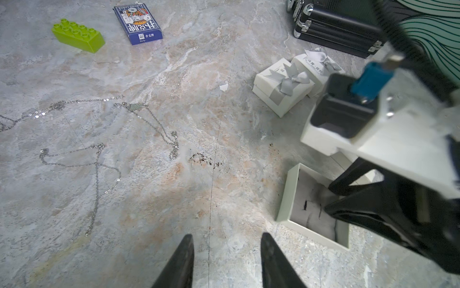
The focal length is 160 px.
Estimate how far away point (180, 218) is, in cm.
19.0
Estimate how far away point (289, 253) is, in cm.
19.1
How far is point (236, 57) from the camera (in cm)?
33.3
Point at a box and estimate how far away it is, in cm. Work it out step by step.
Pixel: (141, 27)
Edges: (124, 29), (152, 15)
Size in pixels = √((152 - 124)² + (29 - 15)²) = 31 px
Actual size ≈ 6.2 cm
Distance from the camera = focal length × actual size / size in pixels = 160 × 6.2 / 31 = 32.0 cm
